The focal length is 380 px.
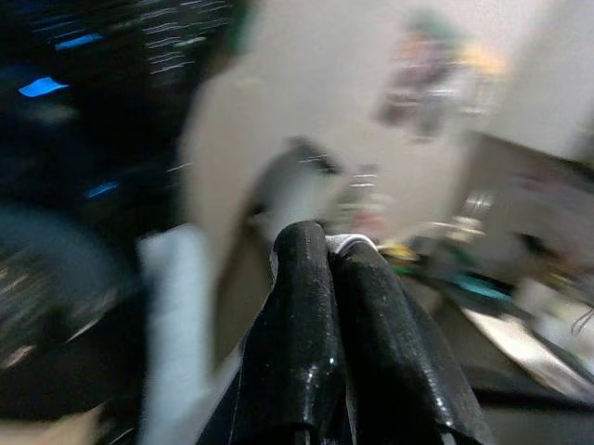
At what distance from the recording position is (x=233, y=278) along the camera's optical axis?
2.614 feet

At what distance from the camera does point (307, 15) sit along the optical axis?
0.824 metres

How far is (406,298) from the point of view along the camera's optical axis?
6.8 cm

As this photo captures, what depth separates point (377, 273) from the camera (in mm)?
73

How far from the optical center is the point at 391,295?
6.7 centimetres

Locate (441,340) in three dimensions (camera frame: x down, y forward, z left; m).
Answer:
(0.021, 0.063, -0.024)

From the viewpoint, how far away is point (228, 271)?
2.657 ft

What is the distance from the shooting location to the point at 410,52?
0.968 meters

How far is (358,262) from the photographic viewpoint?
0.078 m

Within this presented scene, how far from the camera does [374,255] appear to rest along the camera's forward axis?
0.084 meters
